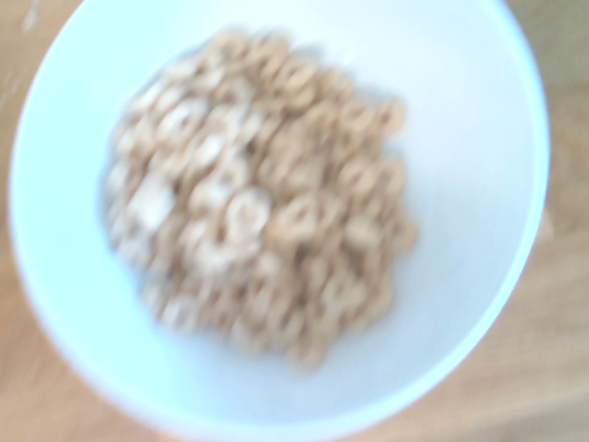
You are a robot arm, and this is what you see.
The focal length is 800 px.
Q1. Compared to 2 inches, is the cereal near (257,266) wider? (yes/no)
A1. yes

